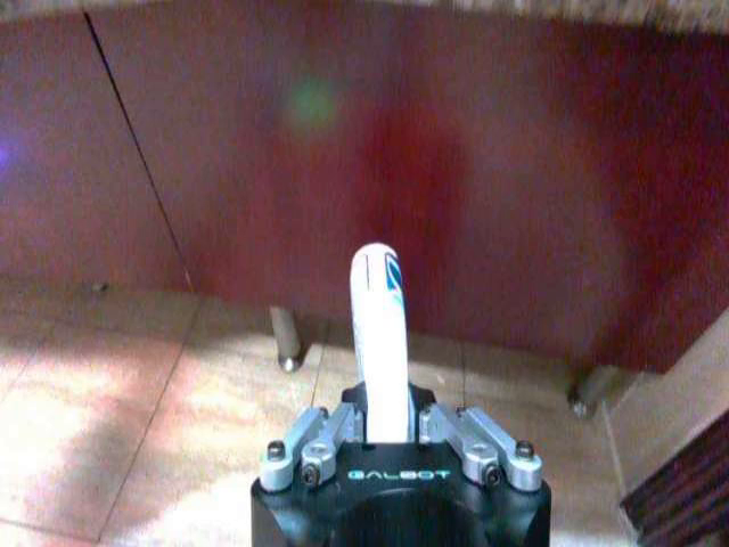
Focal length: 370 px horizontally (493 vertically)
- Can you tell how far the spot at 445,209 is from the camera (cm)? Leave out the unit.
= 44.4
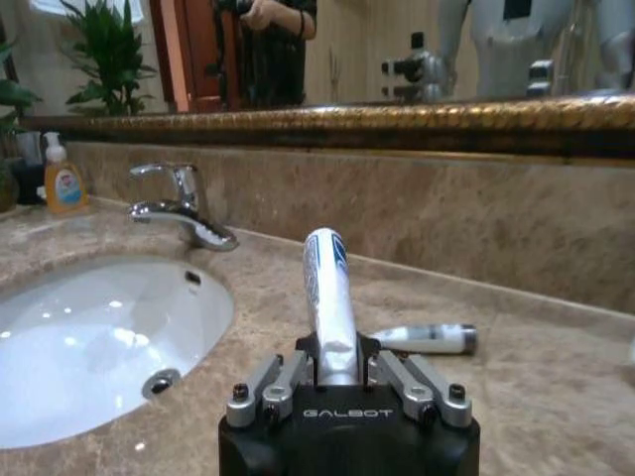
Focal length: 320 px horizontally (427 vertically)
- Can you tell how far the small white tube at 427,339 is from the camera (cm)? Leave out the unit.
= 32.7
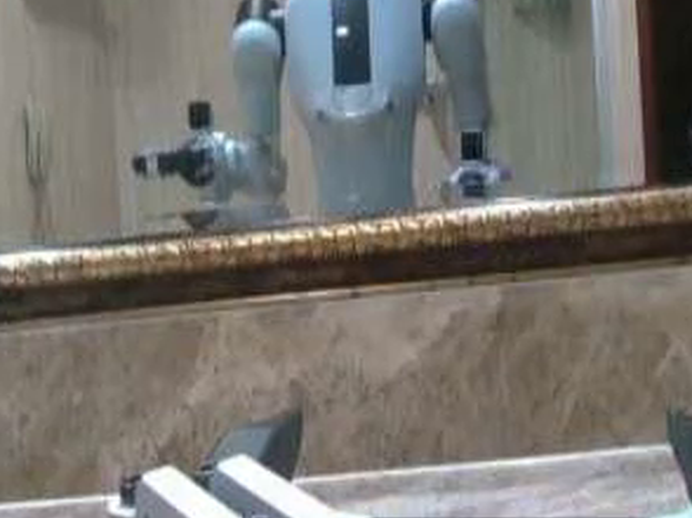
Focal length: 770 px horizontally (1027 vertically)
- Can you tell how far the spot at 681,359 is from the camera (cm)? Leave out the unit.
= 76.7
